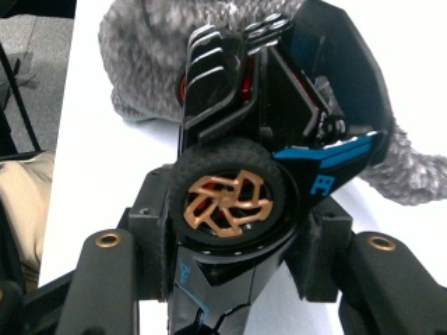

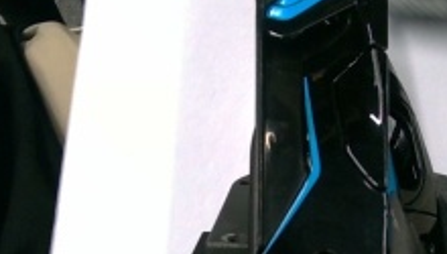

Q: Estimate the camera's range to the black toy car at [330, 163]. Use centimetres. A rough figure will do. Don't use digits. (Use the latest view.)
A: seven centimetres
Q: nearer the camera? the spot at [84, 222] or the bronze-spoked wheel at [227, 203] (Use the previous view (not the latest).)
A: the bronze-spoked wheel at [227, 203]
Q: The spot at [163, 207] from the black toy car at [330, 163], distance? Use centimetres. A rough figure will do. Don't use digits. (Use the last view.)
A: nine centimetres
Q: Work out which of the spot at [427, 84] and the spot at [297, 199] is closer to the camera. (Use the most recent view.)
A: the spot at [297, 199]
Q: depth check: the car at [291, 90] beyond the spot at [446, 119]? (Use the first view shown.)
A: no
